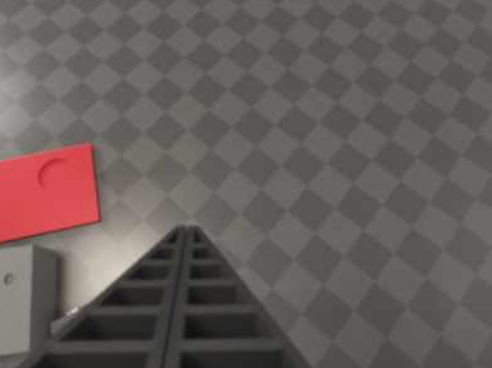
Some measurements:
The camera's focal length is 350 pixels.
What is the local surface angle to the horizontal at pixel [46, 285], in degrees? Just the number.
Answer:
90
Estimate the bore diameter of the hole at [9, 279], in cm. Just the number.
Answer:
1.0
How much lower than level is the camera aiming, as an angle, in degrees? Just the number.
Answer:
72
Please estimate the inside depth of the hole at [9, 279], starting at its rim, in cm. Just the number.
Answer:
0.4
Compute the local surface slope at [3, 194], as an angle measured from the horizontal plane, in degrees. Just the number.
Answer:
0
